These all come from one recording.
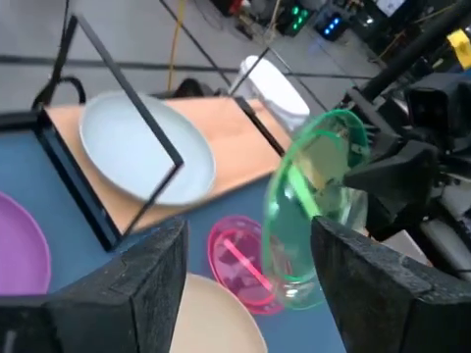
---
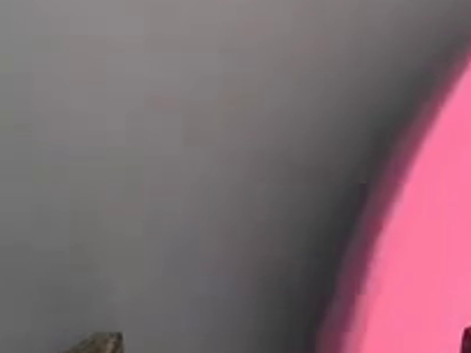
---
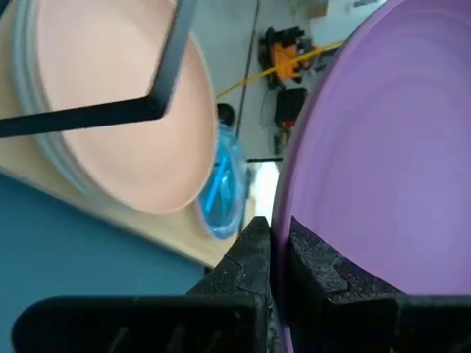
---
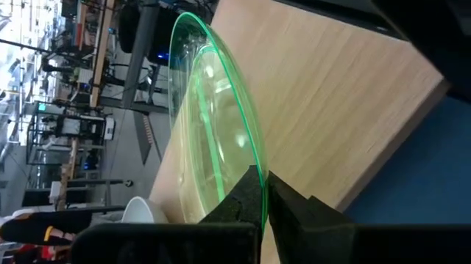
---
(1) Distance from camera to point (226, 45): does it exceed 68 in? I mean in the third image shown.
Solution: yes
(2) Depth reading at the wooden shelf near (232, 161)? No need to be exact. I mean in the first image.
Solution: roughly 22 in
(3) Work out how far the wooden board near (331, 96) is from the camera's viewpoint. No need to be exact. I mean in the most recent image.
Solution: roughly 5 in
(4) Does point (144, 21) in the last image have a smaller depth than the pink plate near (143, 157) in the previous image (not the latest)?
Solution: no
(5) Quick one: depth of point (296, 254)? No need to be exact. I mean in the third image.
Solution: roughly 3 in
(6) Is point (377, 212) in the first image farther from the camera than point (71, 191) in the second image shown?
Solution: yes
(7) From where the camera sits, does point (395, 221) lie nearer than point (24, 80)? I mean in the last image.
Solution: yes
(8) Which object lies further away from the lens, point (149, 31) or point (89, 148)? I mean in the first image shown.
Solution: point (149, 31)
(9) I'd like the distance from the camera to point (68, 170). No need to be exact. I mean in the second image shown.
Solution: roughly 4 in
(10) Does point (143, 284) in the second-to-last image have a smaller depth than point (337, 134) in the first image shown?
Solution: no
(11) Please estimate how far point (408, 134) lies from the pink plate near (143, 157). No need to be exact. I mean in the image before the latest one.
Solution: roughly 8 in
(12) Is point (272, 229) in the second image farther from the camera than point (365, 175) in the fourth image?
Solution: yes
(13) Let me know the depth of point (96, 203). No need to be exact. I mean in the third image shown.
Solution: roughly 10 in
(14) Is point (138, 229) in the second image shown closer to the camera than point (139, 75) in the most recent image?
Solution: yes
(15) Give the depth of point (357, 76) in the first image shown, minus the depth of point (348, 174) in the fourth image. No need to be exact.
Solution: 186 in
